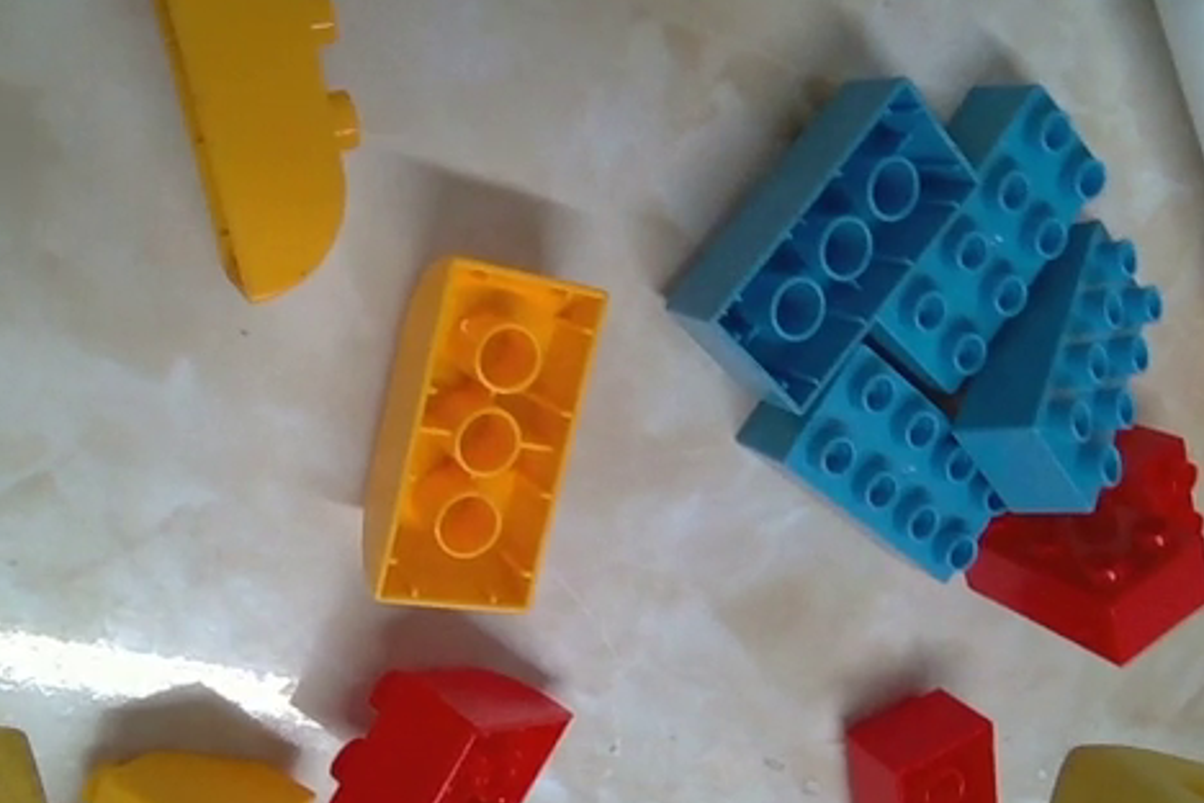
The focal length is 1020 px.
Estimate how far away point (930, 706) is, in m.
0.271
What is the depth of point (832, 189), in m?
0.210
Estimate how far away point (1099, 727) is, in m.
0.315
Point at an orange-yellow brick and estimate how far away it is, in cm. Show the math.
Location: (495, 351)
Edge pixels: (432, 604), (515, 272)
Span in the image = √((515 - 432)² + (604 - 272)²) = 342 px
Actual span ≈ 6.3 cm
Depth = focal length · actual span / span in the image = 1020 · 6.3 / 342 = 18.8 cm
